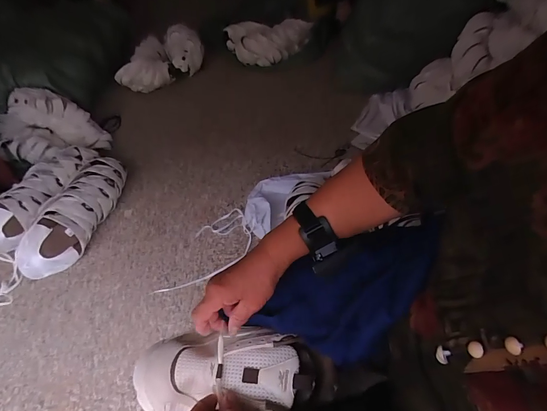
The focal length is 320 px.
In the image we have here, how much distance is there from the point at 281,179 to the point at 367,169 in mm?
697

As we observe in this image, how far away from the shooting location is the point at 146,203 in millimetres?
1137

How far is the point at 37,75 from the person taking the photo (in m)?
1.405

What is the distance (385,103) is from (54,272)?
1.240 meters

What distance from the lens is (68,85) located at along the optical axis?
1.508m

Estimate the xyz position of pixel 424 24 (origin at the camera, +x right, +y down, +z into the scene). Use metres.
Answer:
(0.394, -0.471, 0.839)

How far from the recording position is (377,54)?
102.8 centimetres

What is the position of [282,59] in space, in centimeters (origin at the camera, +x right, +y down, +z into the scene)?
(3.9, -60.4, 133.0)

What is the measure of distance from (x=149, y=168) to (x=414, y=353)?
1.122 metres

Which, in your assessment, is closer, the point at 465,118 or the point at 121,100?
the point at 465,118

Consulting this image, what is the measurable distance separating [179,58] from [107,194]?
0.800m

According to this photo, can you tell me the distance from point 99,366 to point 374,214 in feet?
2.792

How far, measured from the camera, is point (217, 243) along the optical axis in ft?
3.332

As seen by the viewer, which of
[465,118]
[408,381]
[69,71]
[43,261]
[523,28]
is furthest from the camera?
[69,71]

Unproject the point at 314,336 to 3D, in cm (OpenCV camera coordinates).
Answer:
(5.1, 16.1, 39.6)

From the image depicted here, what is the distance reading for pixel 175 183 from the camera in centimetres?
116.5

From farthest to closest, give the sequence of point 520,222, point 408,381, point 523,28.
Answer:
point 523,28 > point 408,381 > point 520,222

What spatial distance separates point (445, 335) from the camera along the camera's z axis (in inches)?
9.65

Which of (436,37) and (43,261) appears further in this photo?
(43,261)

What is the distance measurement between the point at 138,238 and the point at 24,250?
344mm

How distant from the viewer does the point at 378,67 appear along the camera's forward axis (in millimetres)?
1073

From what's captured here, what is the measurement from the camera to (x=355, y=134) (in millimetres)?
1145
